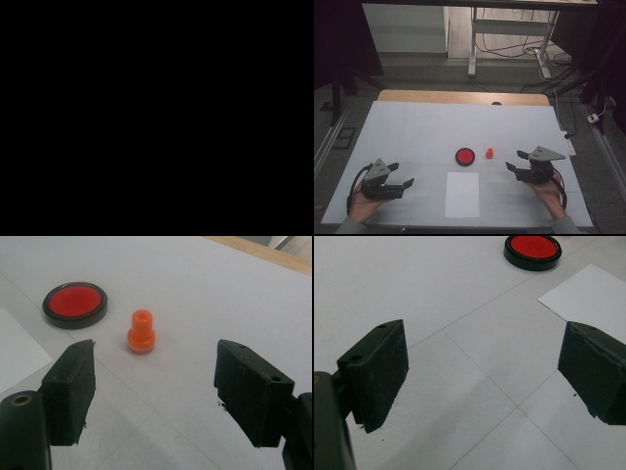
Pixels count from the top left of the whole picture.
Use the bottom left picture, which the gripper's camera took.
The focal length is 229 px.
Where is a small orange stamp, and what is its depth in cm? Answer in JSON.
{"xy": [141, 332], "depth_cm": 19.7}
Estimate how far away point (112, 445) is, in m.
0.158
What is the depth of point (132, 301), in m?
0.268
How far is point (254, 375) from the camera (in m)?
0.073
